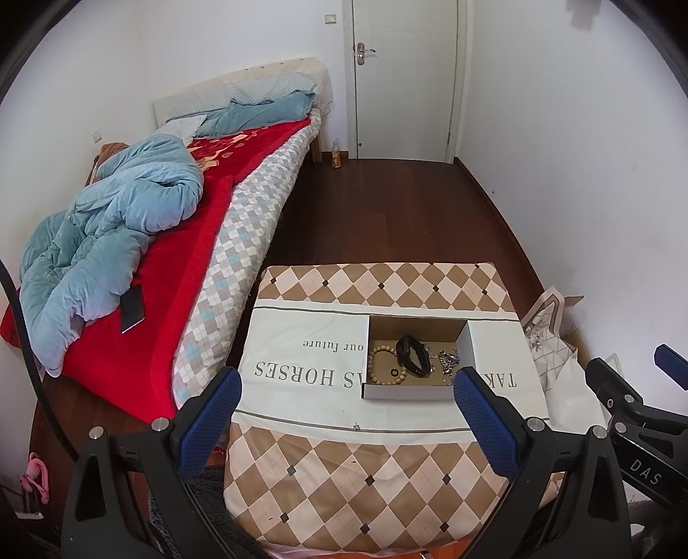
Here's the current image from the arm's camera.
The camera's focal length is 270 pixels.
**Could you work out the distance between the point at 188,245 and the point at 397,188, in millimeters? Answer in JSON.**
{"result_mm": 1472}

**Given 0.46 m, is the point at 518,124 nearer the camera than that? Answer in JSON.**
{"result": false}

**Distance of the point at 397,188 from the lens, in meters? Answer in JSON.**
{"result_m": 1.707}

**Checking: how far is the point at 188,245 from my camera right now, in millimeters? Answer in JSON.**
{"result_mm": 603}

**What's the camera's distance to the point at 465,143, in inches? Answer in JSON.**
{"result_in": 69.2}

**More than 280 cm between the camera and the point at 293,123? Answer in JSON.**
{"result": false}

